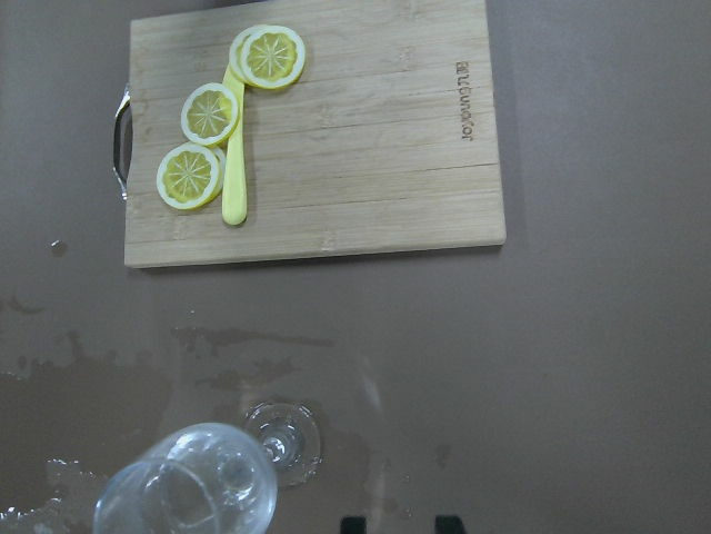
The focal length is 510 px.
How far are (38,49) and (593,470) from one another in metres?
0.644

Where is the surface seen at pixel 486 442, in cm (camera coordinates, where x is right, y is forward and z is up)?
(10.1, 40.0, -13.8)

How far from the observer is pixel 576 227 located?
1.352ft

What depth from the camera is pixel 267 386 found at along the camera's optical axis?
0.435 m

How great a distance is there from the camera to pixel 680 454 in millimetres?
377

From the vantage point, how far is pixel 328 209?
432mm

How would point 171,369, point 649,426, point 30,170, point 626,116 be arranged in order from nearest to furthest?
point 649,426 < point 626,116 < point 171,369 < point 30,170

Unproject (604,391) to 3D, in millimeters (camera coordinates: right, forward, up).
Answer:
(189, 391, -96)

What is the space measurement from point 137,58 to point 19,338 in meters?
0.285

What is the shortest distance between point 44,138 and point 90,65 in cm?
8.6

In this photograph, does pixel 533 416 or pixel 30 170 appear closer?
pixel 533 416

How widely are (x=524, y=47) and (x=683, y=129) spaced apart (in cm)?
14.4

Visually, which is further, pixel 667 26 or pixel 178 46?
pixel 178 46

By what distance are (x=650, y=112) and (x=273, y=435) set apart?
40.5cm

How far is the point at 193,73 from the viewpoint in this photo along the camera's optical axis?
1.543 ft

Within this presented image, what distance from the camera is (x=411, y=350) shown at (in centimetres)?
42.0

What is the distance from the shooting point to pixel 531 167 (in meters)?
0.425

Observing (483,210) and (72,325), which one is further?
(72,325)

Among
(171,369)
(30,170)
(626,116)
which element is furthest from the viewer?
(30,170)

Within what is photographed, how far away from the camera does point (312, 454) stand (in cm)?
42.0

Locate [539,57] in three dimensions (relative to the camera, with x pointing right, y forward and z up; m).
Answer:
(0.155, 0.437, 0.177)

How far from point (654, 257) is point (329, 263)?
0.259 metres

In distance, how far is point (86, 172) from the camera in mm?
494
